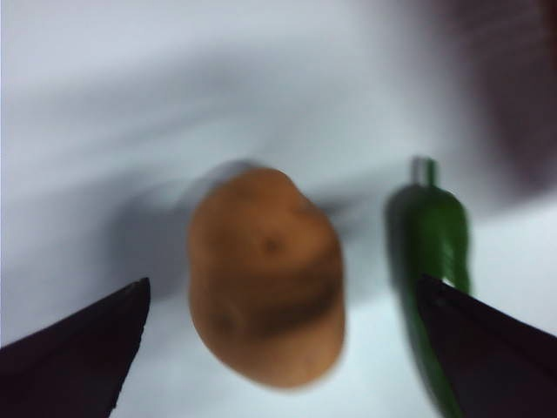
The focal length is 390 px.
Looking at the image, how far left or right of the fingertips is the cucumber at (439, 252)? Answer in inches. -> 2.9in to the right
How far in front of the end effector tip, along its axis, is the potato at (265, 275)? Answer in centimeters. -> 1.9cm
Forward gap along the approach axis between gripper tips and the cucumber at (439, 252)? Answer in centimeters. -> 5.8cm
